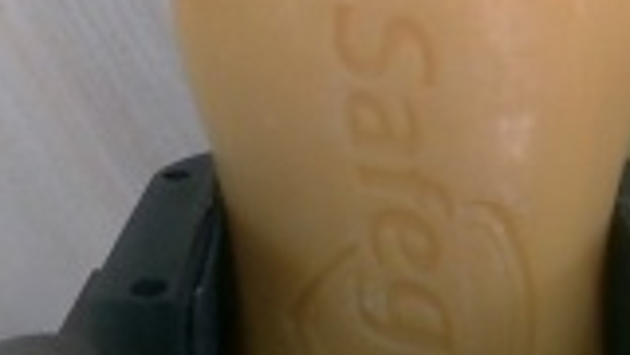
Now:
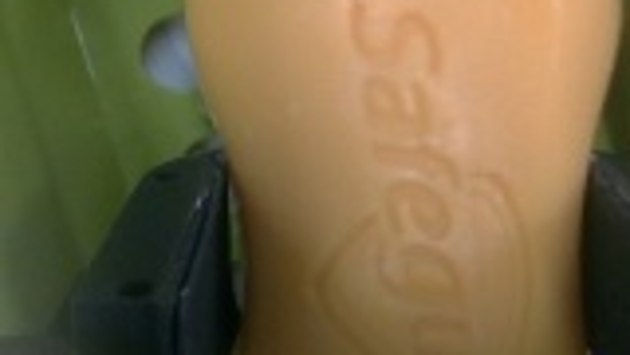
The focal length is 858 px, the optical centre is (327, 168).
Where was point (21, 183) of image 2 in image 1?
out of view
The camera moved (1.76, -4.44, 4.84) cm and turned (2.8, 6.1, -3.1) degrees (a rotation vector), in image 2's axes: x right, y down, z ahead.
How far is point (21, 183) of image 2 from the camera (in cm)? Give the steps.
Match in image 1: out of view, so can't triangulate
Depth by eye ≈ 10.3 cm
